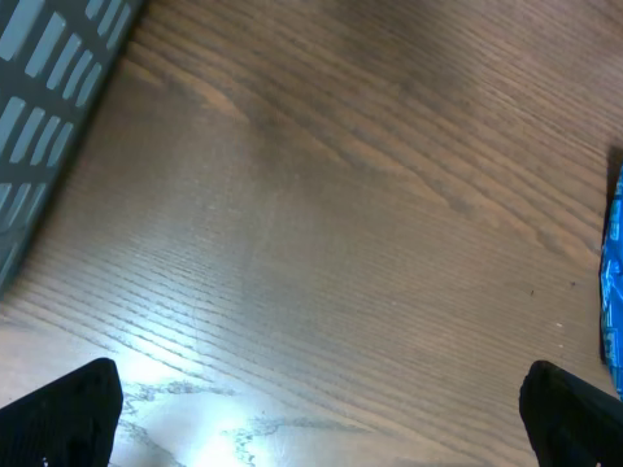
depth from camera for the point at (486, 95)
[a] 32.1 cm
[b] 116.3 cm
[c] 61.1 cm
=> a
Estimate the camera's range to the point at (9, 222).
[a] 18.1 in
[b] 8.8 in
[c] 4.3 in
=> b
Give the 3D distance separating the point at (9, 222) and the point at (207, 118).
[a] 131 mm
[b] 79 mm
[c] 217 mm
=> a
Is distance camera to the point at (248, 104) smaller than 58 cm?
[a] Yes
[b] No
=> a
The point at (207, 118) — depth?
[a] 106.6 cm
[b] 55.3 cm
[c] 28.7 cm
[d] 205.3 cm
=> c
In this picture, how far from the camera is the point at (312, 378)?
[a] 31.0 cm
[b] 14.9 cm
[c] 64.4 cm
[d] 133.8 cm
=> a
